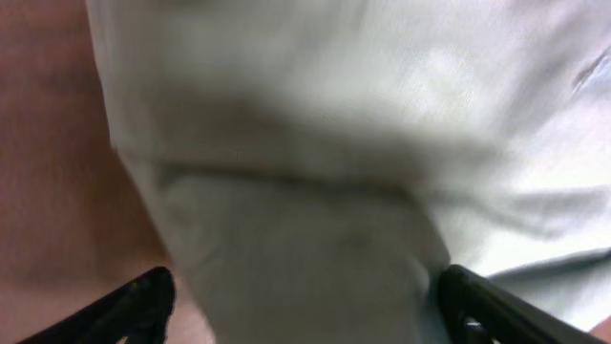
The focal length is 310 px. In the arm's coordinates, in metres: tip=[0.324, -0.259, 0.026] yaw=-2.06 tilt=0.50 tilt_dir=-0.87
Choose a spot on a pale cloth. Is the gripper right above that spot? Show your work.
Pale cloth: at (300, 109)
Spot straight below the gripper: (296, 267)
Offset right in the picture ≈ 0.003 m
Offset up in the picture ≈ 0.057 m
Picture right, in the arm's axes = (cos(yaw), sin(yaw)) = (cos(-2.06), sin(-2.06)) = (-0.470, -0.883)
Picture up, in the arm's axes = (-sin(yaw), cos(yaw)) = (0.883, -0.470)
Move = offset right × picture right + offset up × picture up = 0.003 × (-0.470, -0.883) + 0.057 × (0.883, -0.470) = (0.049, -0.029) m
Goal = tip + move = (0.324, -0.259) + (0.049, -0.029) = (0.373, -0.288) m
Distance to move = √(0.049² + (-0.029)²) = 0.057 m
Lined up (within 0.02 m)? 0.057 ≥ 0.02, so no
